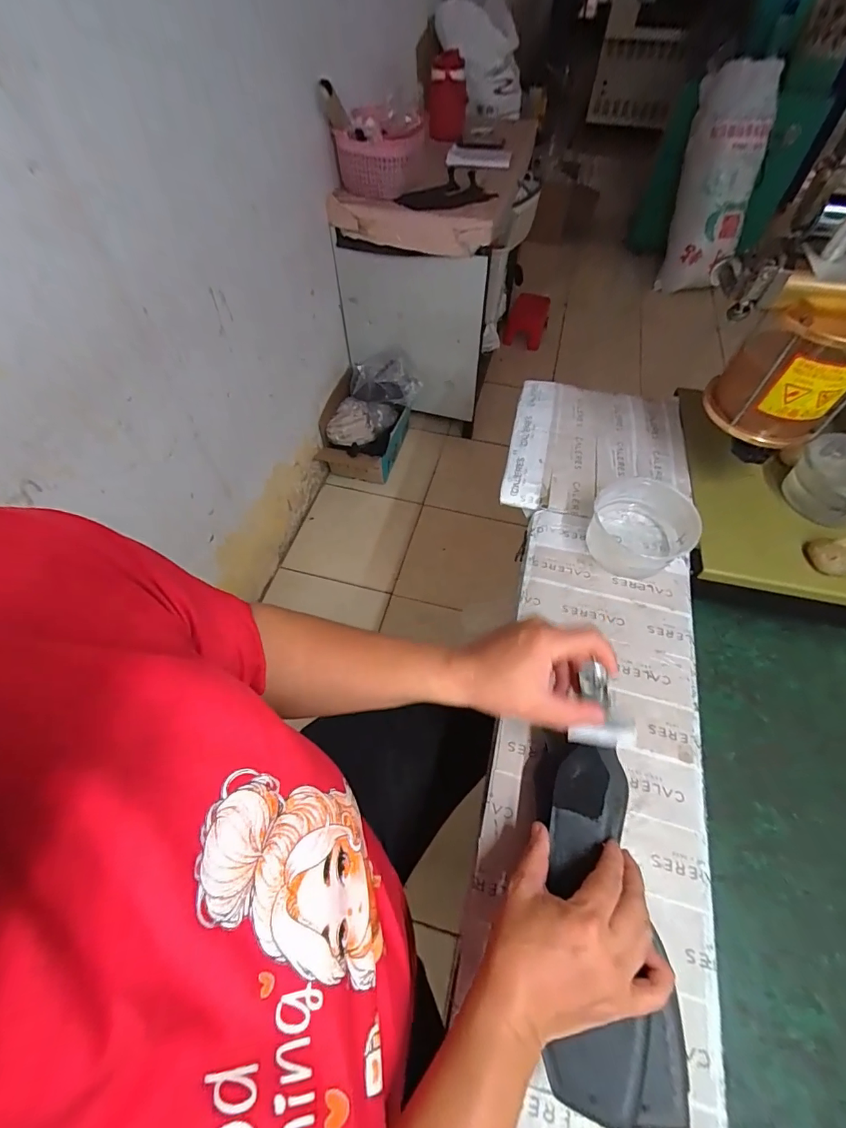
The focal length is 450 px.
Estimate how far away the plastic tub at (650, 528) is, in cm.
55.4
